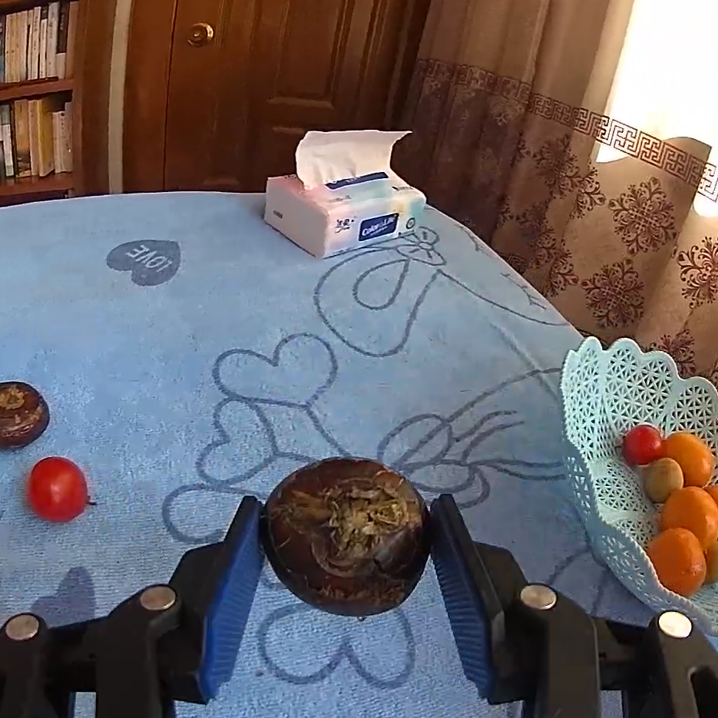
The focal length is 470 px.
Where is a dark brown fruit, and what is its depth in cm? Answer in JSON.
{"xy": [345, 543], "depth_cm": 10.1}
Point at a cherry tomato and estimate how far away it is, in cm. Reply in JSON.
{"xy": [55, 481], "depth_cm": 16.9}
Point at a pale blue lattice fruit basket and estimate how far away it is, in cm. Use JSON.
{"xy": [619, 387], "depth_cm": 28.6}
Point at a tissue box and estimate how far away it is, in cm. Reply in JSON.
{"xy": [375, 206], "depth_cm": 39.4}
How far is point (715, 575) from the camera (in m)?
0.197
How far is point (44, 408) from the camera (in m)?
0.207
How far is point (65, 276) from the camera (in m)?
0.311
